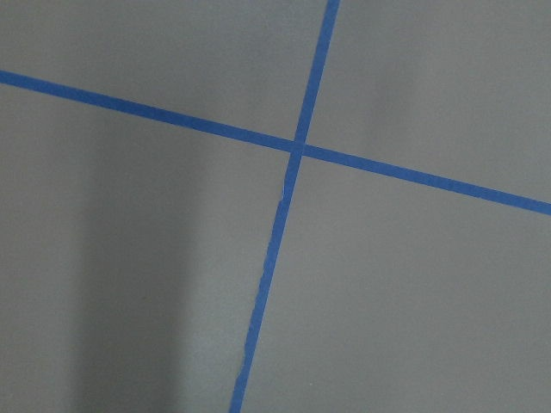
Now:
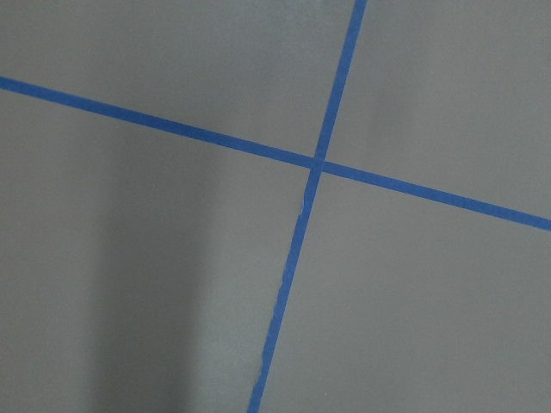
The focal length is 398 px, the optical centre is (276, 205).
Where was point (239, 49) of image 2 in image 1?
[213, 27]
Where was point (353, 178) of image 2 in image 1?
[335, 162]
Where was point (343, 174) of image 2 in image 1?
[325, 157]
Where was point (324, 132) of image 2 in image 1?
[304, 114]
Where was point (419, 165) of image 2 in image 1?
[404, 147]
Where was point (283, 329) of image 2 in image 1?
[266, 319]
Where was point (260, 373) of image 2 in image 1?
[243, 365]
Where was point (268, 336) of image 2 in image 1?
[250, 327]
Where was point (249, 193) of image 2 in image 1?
[227, 179]
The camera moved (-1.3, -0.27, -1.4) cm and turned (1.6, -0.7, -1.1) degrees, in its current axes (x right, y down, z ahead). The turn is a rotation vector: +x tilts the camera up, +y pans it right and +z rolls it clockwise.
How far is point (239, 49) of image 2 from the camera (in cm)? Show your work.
Same point in image 1: (213, 27)
Lens distortion: small
With the camera's turn undone = (213, 27) rotated by (-1.6, 0.7, 1.1) degrees = (222, 39)
Parallax in x = 222 − 239 = -17 px
Pixels from centre = 222 − 276 = -54 px
Depth = (focal length × move right − pixels from centre × move ahead) ÷ parallax = (398 × (-1.3) − (-54) × (-1.4)) ÷ (-17) = (-517.4 − 75.6) ÷ (-17) = -593 ÷ (-17) = 34.9 cm
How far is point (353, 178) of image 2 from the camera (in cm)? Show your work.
Same point in image 1: (335, 162)
Lens distortion: small
With the camera's turn undone = (335, 162) rotated by (-1.6, 0.7, 1.1) degrees = (341, 174)
Parallax in x = 341 − 353 = -12 px
Pixels from centre = 341 − 276 = 65 px
Depth = (focal length × move right − pixels from centre × move ahead) ÷ parallax = (398 × (-1.3) − 65 × (-1.4)) ÷ (-12) = (-517.4 − (-91)) ÷ (-12) = -426.4 ÷ (-12) = 35.5 cm
